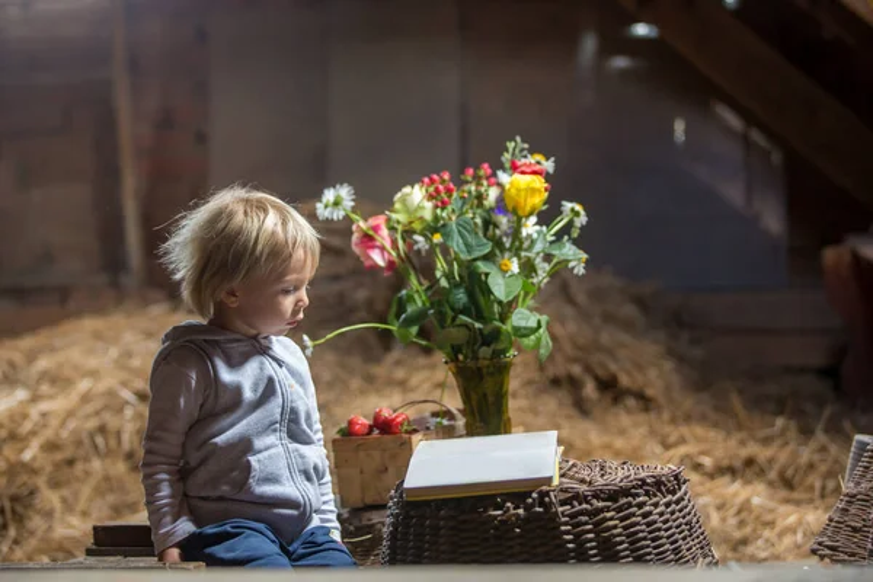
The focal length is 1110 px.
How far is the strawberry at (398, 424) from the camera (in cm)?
203.1
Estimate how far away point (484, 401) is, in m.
2.02
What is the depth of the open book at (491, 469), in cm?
150.2
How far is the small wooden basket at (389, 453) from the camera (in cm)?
202.3
